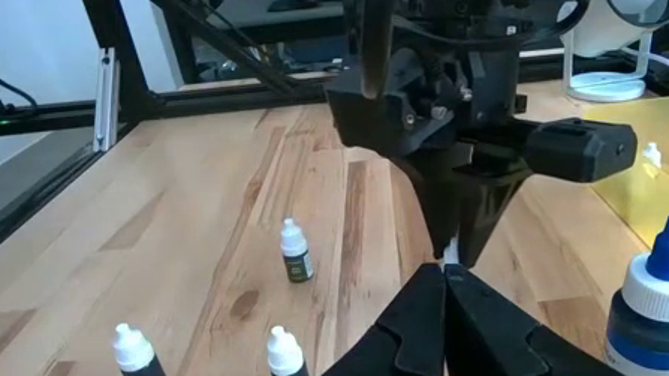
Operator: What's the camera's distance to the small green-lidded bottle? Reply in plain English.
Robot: This image doesn't seem to have a small green-lidded bottle in it.
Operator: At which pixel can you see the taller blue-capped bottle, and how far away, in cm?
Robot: (656, 309), 16.7 centimetres
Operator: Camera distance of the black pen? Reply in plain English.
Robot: No black pen in view, so I can't say.
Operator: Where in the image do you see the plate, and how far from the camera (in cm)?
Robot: This image doesn't seem to have a plate in it.
